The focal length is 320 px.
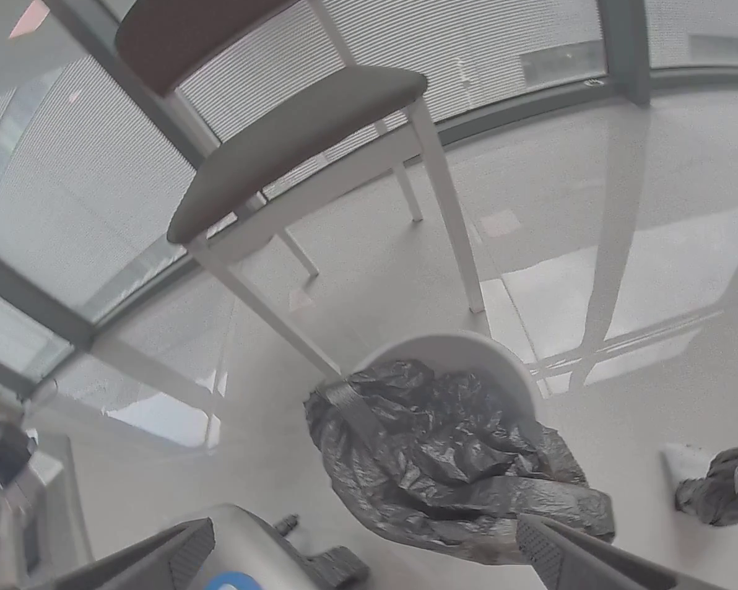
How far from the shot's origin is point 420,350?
1.223 ft

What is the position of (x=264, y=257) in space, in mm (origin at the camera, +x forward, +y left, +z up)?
(1152, 378, 143)

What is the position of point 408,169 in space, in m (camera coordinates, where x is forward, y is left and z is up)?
(1.107, -0.137, 0.436)

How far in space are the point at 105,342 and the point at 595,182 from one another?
2270 mm

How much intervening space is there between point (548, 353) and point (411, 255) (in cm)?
41.6

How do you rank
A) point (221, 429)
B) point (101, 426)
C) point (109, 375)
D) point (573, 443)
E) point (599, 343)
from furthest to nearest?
1. point (109, 375)
2. point (101, 426)
3. point (221, 429)
4. point (599, 343)
5. point (573, 443)

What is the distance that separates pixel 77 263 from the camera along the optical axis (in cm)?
125.8

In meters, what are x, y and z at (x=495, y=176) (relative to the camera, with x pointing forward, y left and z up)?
(0.894, -0.361, 0.350)

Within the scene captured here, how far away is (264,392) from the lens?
74.0 centimetres

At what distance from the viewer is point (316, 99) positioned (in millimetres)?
445

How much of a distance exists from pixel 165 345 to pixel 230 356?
1.465 ft

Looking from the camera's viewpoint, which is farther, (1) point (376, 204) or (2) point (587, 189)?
(1) point (376, 204)

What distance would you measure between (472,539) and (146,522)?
91.5cm

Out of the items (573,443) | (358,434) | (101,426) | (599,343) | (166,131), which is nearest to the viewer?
(358,434)

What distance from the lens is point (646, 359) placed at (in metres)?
0.43

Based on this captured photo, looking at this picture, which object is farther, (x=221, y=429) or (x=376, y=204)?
(x=376, y=204)

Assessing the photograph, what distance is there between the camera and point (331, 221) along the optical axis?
1.10m

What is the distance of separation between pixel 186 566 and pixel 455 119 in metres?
1.30

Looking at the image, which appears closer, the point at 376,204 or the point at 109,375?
the point at 376,204

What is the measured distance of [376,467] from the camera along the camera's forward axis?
30.1cm

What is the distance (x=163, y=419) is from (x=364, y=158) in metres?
0.96

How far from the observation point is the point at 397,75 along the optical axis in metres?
0.36

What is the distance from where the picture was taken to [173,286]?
4.653ft
